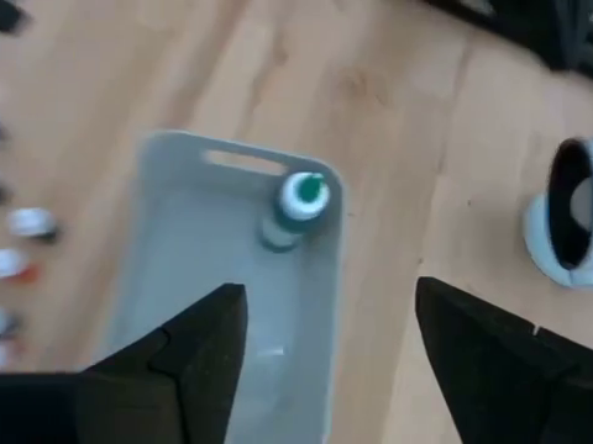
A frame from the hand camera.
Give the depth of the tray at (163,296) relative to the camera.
30.7 centimetres.
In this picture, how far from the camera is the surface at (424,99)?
42.5 centimetres.
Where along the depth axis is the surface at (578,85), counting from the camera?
48.8 centimetres.
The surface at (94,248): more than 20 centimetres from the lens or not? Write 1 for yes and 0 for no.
1
